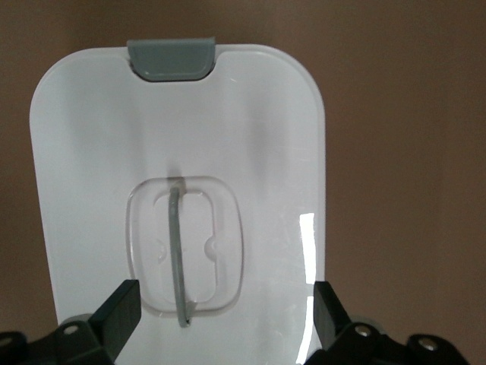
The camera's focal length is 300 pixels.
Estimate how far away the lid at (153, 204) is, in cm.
24.8
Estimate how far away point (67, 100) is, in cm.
22.1
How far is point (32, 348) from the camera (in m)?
0.102
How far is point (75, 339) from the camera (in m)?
0.100
